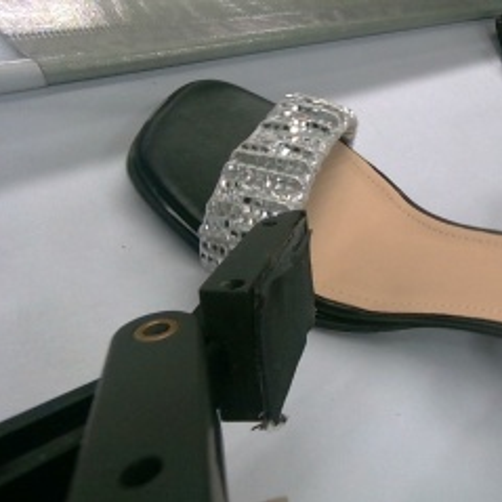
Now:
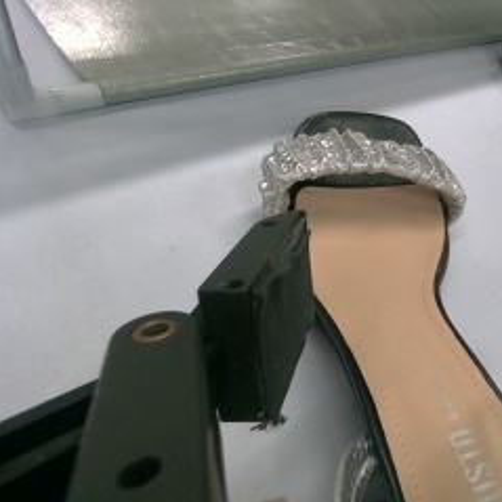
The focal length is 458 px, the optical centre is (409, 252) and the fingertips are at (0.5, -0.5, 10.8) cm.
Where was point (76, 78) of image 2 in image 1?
[12, 54]
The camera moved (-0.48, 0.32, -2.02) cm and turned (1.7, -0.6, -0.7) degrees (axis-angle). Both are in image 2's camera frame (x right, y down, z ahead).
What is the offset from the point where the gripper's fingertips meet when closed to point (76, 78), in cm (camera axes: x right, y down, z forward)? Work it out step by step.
Same point in image 1: (12, 54)
Lens distortion: small
Without the rotation = (12, 54) rotated by (-1.7, 0.6, 0.7) degrees = (27, 67)
Shift in x = 27 - 76 = -49 px
Pixels from centre = 27 - 409 = -382 px
Depth = (focal length * move right - pixels from centre * move ahead) / shift = (458 * (-0.48) - (-382) * (-2.02)) / (-49) = (-219.84 - 771.64) / (-49) = -991.48 / (-49) = 20.2 cm
Right of the camera ≈ -14.9 cm
Down from the camera ≈ -7.8 cm
From the fingertips = (right, down, depth) - fingertips = (-14.9, -7.8, 20.2) - (0.5, -0.5, 10.8) = (-15.4, -7.3, 9.4) cm
If I closed now, would that point be between the fingertips? no
